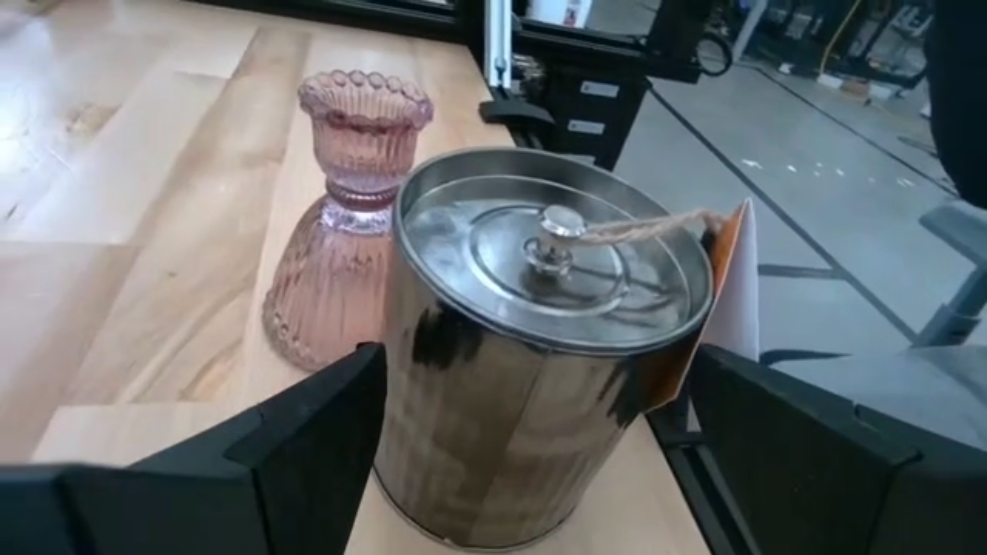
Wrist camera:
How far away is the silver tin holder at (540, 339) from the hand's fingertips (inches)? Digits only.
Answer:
0.6
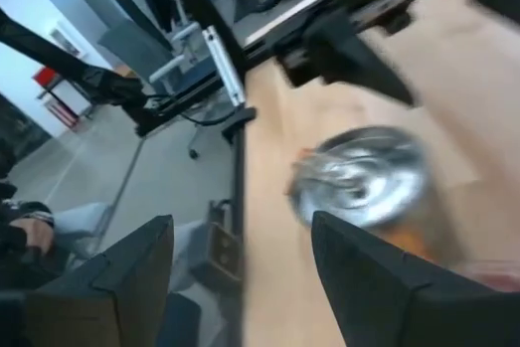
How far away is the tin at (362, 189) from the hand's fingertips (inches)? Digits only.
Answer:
3.5
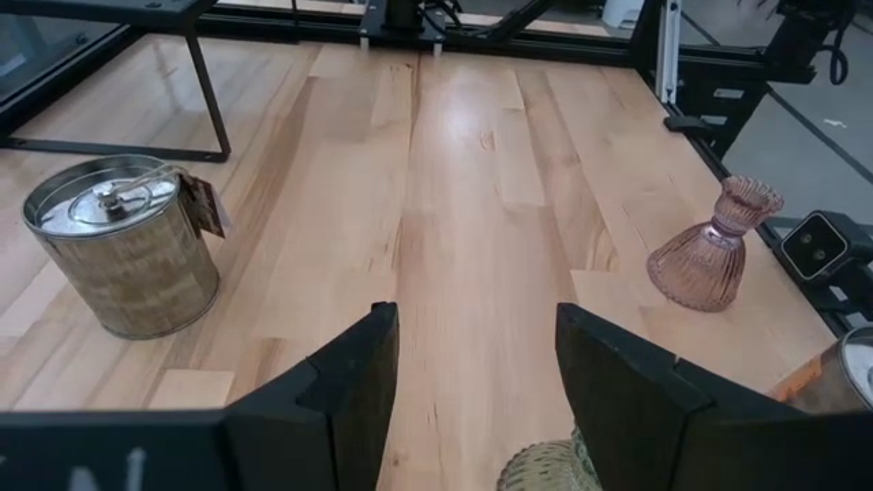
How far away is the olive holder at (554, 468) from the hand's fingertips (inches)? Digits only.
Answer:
6.5
